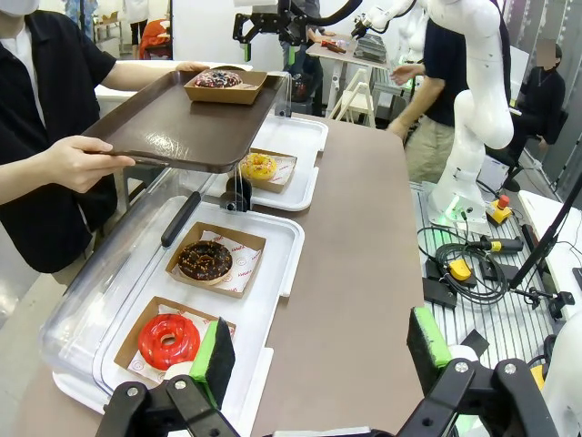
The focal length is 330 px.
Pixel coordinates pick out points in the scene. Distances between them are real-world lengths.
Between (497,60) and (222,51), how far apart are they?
2.634 m

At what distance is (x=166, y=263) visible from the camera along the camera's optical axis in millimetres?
559

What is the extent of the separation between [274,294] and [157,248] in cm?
23.9

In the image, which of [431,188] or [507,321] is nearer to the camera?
[507,321]

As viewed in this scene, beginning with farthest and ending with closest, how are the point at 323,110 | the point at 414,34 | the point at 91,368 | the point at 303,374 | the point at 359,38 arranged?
the point at 323,110 > the point at 359,38 > the point at 414,34 > the point at 303,374 > the point at 91,368

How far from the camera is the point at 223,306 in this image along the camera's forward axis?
510mm

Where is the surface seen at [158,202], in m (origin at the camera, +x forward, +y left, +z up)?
(0.439, 0.185, 0.029)

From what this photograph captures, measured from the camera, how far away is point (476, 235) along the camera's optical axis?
941 millimetres

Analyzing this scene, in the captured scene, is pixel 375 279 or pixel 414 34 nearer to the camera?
pixel 375 279

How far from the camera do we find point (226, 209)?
0.657 meters

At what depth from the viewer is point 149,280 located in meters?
0.528

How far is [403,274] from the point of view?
0.613 m

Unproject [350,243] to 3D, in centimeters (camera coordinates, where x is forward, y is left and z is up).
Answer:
(66.2, -12.2, -4.1)

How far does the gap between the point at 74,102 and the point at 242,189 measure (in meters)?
0.414

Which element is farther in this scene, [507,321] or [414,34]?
[414,34]

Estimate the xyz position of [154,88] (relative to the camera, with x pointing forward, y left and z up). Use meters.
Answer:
(0.605, 0.282, 0.278)

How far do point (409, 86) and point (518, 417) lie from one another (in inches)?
91.24

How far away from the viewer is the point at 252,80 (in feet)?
2.094

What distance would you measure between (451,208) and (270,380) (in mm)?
800

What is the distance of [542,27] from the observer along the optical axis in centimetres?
216.1

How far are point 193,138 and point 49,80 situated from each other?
35.2 centimetres

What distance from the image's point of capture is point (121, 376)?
15.19 inches

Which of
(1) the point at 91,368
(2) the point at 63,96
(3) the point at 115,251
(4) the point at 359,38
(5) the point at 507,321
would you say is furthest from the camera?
(4) the point at 359,38
